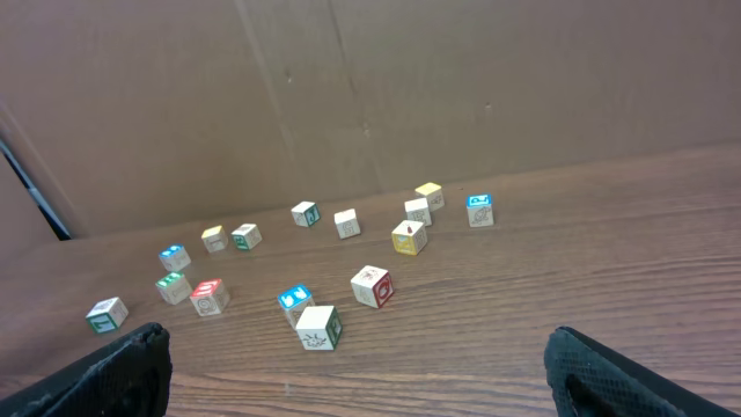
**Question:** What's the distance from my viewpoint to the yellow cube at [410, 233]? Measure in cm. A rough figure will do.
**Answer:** About 45 centimetres.

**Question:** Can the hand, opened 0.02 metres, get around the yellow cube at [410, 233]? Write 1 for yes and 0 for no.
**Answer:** 0

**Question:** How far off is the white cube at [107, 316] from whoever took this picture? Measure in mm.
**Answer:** About 473 millimetres.

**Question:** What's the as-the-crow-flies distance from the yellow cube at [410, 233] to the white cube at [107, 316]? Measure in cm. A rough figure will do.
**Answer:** About 40 centimetres.

